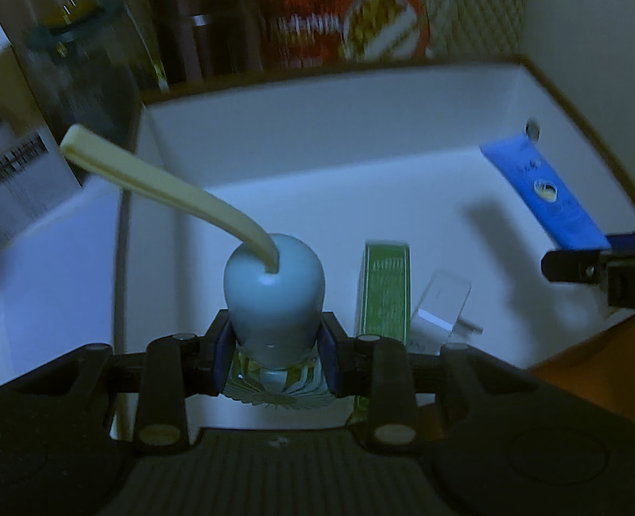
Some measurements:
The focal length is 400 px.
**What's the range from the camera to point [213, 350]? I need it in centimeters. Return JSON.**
{"estimate_cm": 11.0}

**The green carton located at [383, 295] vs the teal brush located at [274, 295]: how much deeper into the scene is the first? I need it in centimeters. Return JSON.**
{"estimate_cm": 13.7}

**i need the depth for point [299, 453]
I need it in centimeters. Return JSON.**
{"estimate_cm": 5.9}

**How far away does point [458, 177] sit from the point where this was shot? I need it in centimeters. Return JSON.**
{"estimate_cm": 37.7}

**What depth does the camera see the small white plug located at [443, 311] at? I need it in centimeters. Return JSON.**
{"estimate_cm": 24.1}

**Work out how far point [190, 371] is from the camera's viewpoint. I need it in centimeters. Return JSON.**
{"estimate_cm": 10.2}

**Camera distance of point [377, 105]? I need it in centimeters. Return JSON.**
{"estimate_cm": 32.2}

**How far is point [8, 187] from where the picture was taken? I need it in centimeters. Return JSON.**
{"estimate_cm": 28.8}

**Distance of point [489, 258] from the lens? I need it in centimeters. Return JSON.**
{"estimate_cm": 33.0}

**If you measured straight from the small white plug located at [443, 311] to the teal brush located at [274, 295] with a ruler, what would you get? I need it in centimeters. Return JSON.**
{"estimate_cm": 15.9}

